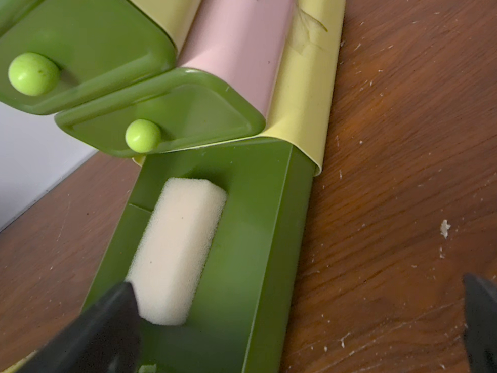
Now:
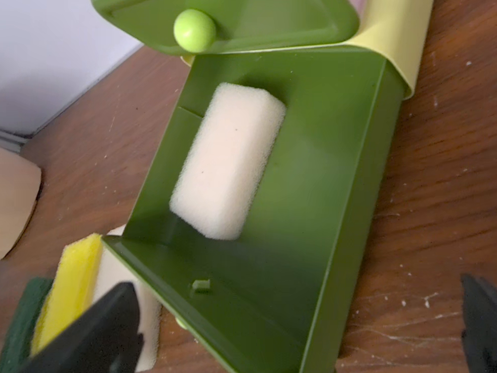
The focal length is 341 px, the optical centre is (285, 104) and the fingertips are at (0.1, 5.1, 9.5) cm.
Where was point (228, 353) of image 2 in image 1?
out of view
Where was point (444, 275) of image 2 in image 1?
[353, 316]
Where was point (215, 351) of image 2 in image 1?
out of view
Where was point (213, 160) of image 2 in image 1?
[161, 249]
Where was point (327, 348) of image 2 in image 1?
out of view
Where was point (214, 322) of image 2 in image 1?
out of view
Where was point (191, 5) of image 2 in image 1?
[140, 116]
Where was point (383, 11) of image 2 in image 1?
[287, 110]
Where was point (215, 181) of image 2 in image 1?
[163, 269]
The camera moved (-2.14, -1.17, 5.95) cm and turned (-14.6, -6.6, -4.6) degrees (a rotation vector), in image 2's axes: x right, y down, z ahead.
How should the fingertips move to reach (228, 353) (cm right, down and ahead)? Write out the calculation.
In image 1: out of view, so can't triangulate
Estimated depth ~ 16.8 cm
Right of the camera ~ -2.8 cm
Down from the camera ~ 11.5 cm
From the fingertips = (right, down, depth) - fingertips = (-2.8, 11.5, 16.8) - (0.1, 5.1, 9.5) = (-2.9, 6.4, 7.3) cm
Would closing now pinch that exact spot? no
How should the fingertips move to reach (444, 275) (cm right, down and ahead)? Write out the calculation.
In image 1: (353, 316)
Lens distortion: small
Corrected for the turn = (353, 316) rotated by (14.6, 6.6, 4.6) degrees = (372, 219)
Shift in x = 372 - 444 = -72 px
Pixels from centre = 372 - 285 = 87 px
Depth = (focal length * move right - pixels from centre * move ahead) / shift = (341 * (-2.14) - 87 * 5.95) / (-72) = (-729.74 - 517.65) / (-72) = -1247.39 / (-72) = 17.3 cm
Right of the camera ~ 8.1 cm
Down from the camera ~ 8.2 cm
From the fingertips = (right, down, depth) - fingertips = (8.1, 8.2, 17.3) - (0.1, 5.1, 9.5) = (8.0, 3.1, 7.8) cm
Would closing now pinch that exact spot? no
